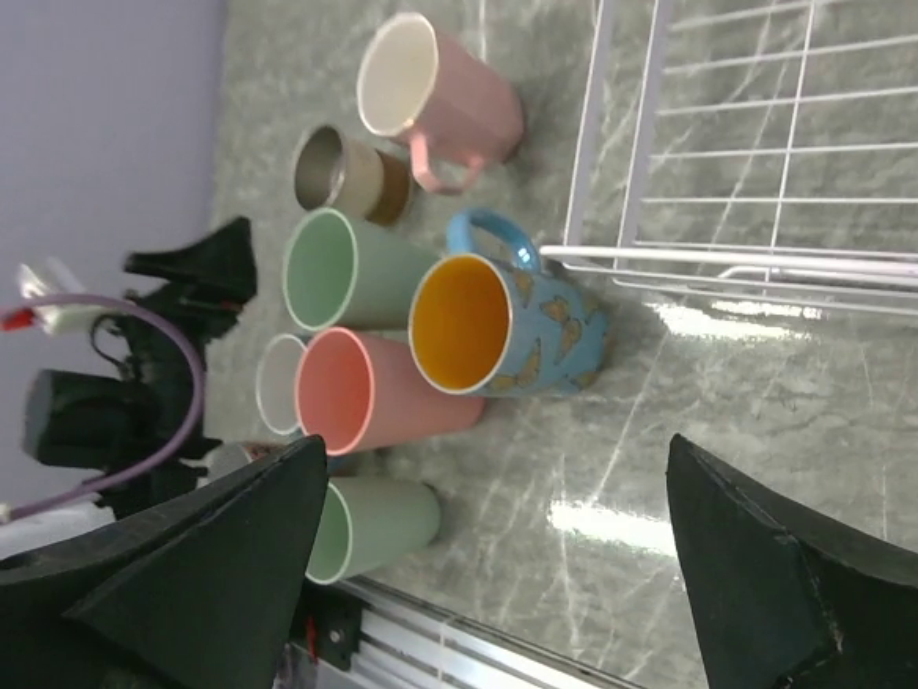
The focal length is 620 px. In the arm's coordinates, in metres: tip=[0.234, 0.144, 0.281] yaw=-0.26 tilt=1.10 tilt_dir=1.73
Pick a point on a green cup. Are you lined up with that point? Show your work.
Green cup: pixel (379, 519)
Going straight down, the gripper lands at: (799, 436)
Gap right in the picture ≈ -0.276 m
Gap up in the picture ≈ -0.065 m
Picture right, in the arm's axes = (cos(yaw), sin(yaw)) = (cos(-0.26), sin(-0.26)) = (0.966, -0.257)
Picture up, in the arm's axes = (-sin(yaw), cos(yaw)) = (0.257, 0.966)
Move = gap right × picture right + gap up × picture up = -0.276 × (0.966, -0.257) + (-0.065) × (0.257, 0.966) = (-0.283, 0.008) m
Goal = tip + move = (0.234, 0.144) + (-0.283, 0.008) = (-0.049, 0.152) m
Distance to move = √((-0.283)² + 0.008²) = 0.283 m
Lined up (within 0.02 m)? 0.283 ≥ 0.02, so no
